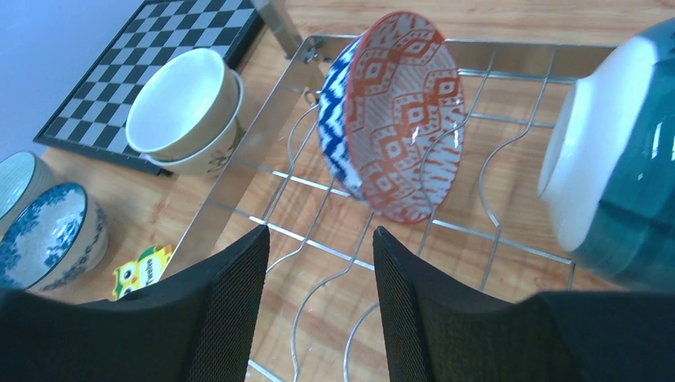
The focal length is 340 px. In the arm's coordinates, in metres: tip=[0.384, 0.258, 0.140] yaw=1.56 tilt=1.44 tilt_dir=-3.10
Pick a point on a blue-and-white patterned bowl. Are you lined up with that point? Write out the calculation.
Blue-and-white patterned bowl: pixel (55, 240)
Where the gripper would land, going straight down: (385, 301)
Offset right in the image ≈ -0.369 m
Offset up in the image ≈ 0.091 m
Image right, in the arm's axes = (cos(yaw), sin(yaw)) = (cos(1.56), sin(1.56)) = (0.011, 1.000)
Image up, in the arm's axes = (-sin(yaw), cos(yaw)) = (-1.000, 0.011)
Move = offset right × image right + offset up × image up = -0.369 × (0.011, 1.000) + 0.091 × (-1.000, 0.011) = (-0.095, -0.368) m
New position = tip + move = (0.384, 0.258) + (-0.095, -0.368) = (0.289, -0.110) m
Distance to move = √((-0.095)² + (-0.368)²) = 0.380 m
Lined up (within 0.02 m)? 0.380 ≥ 0.02, so no
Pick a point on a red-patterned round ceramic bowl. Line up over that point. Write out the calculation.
Red-patterned round ceramic bowl: pixel (403, 103)
Where the gripper would land, going straight down: (385, 301)
Offset right in the image ≈ 0.038 m
Offset up in the image ≈ 0.115 m
Image right, in the arm's axes = (cos(yaw), sin(yaw)) = (cos(1.56), sin(1.56)) = (0.011, 1.000)
Image up, in the arm's axes = (-sin(yaw), cos(yaw)) = (-1.000, 0.011)
Move = offset right × image right + offset up × image up = 0.038 × (0.011, 1.000) + 0.115 × (-1.000, 0.011) = (-0.115, 0.039) m
New position = tip + move = (0.384, 0.258) + (-0.115, 0.039) = (0.269, 0.297) m
Distance to move = √((-0.115)² + 0.039²) = 0.121 m
Already lined up (within 0.02 m)? 0.121 ≥ 0.02, so no
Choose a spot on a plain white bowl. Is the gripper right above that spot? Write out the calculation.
Plain white bowl: pixel (181, 111)
Where the gripper would land, going straight down: (385, 301)
Offset right in the image ≈ -0.180 m
Offset up in the image ≈ 0.186 m
Image right, in the arm's axes = (cos(yaw), sin(yaw)) = (cos(1.56), sin(1.56)) = (0.011, 1.000)
Image up, in the arm's axes = (-sin(yaw), cos(yaw)) = (-1.000, 0.011)
Move = offset right × image right + offset up × image up = -0.180 × (0.011, 1.000) + 0.186 × (-1.000, 0.011) = (-0.188, -0.178) m
New position = tip + move = (0.384, 0.258) + (-0.188, -0.178) = (0.196, 0.080) m
Distance to move = √((-0.188)² + (-0.178)²) = 0.259 m
Lined up (within 0.02 m)? 0.259 ≥ 0.02, so no
